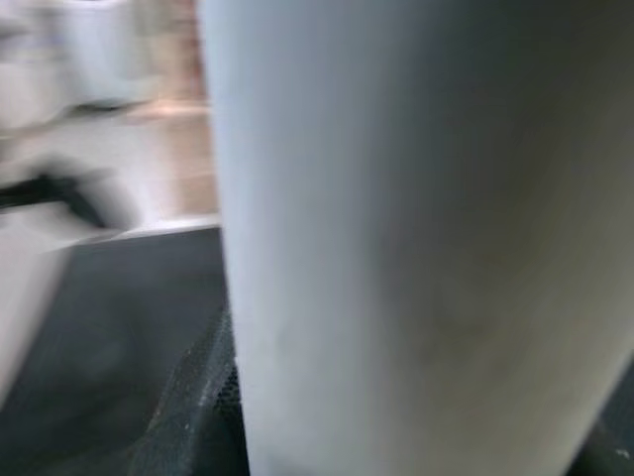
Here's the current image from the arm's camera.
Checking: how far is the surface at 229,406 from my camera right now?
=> 6.5 centimeters.
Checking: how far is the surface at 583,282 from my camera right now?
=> 4.3 centimeters.
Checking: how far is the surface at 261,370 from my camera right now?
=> 6.1 centimeters.
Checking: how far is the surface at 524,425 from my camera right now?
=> 5.6 centimeters.
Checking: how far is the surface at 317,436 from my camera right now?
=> 6.1 centimeters.
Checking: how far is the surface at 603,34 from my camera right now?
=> 3.5 centimeters.
